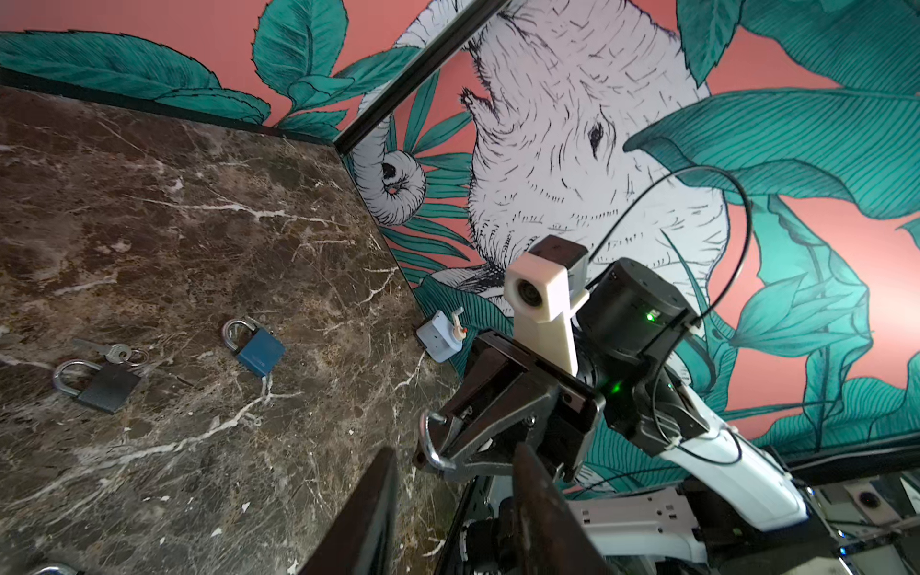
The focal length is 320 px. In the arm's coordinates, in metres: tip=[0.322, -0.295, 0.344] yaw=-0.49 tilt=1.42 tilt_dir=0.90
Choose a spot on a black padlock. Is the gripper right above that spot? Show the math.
Black padlock: at (107, 386)
Spot straight below the gripper: below the picture
Gap right in the picture ≈ -0.070 m
Gap up in the picture ≈ 0.117 m
Picture right, in the arm's axes = (cos(yaw), sin(yaw)) = (cos(-0.49), sin(-0.49)) = (0.882, -0.471)
Picture up, in the arm's axes = (-sin(yaw), cos(yaw)) = (0.471, 0.882)
Move = gap right * picture right + gap up * picture up = -0.070 * (0.882, -0.471) + 0.117 * (0.471, 0.882) = (-0.007, 0.136) m
Target = tip + move = (0.322, -0.295) + (-0.007, 0.136) = (0.315, -0.159) m
Distance to move = sqrt((-0.007)^2 + 0.136^2) = 0.136 m
Lined up (within 0.02 m)? 0.136 >= 0.02, so no
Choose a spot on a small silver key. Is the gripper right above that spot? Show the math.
Small silver key: at (113, 351)
Spot straight below the gripper: below the picture
Gap right in the picture ≈ -0.084 m
Gap up in the picture ≈ 0.145 m
Picture right, in the arm's axes = (cos(yaw), sin(yaw)) = (cos(-0.49), sin(-0.49)) = (0.882, -0.471)
Picture up, in the arm's axes = (-sin(yaw), cos(yaw)) = (0.471, 0.882)
Move = gap right * picture right + gap up * picture up = -0.084 * (0.882, -0.471) + 0.145 * (0.471, 0.882) = (-0.006, 0.167) m
Target = tip + move = (0.322, -0.295) + (-0.006, 0.167) = (0.316, -0.128) m
Distance to move = sqrt((-0.006)^2 + 0.167^2) = 0.167 m
Lined up (within 0.02 m)? 0.167 >= 0.02, so no
